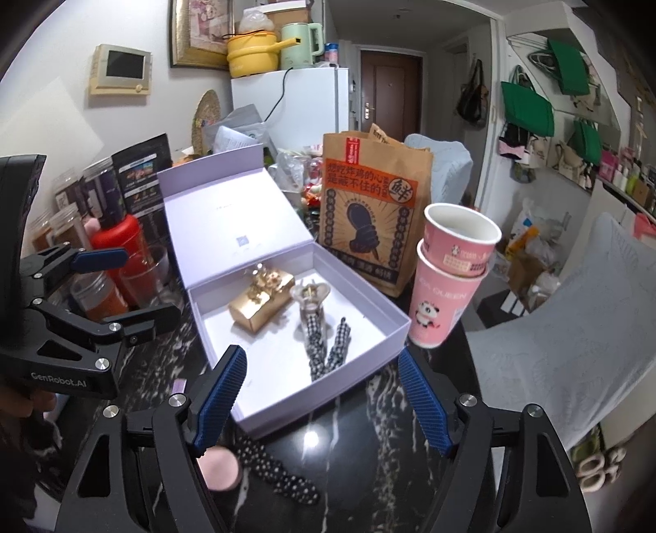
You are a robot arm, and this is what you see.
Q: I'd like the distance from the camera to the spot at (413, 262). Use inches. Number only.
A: 14.1
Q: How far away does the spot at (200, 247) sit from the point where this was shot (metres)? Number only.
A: 0.368
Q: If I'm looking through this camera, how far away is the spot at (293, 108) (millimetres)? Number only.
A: 870
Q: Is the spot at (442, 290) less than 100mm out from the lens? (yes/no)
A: no
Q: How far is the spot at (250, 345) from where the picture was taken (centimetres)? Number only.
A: 32.5
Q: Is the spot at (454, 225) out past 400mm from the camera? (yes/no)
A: no
